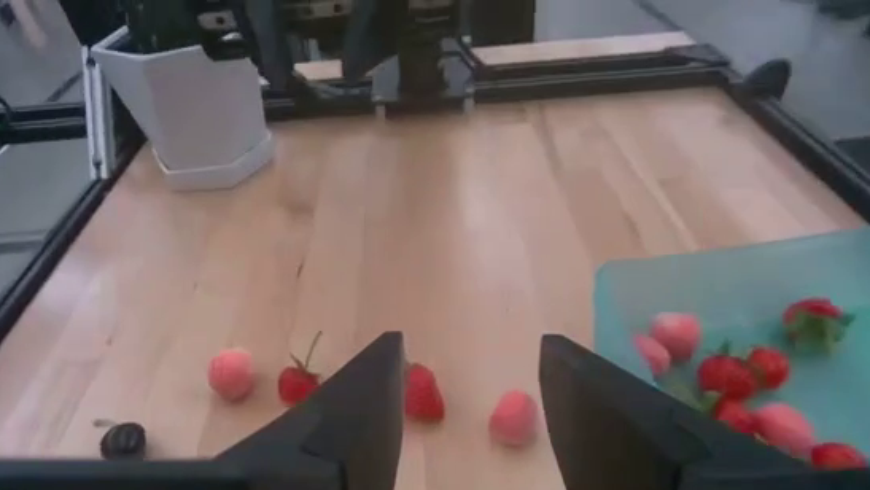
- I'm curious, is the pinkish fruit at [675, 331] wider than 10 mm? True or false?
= true
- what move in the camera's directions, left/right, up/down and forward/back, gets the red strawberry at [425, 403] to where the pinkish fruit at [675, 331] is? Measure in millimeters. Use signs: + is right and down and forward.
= [159, -42, 14]
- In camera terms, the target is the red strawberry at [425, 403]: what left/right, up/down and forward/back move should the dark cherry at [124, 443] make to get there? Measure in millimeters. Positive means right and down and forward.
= [180, -23, 8]
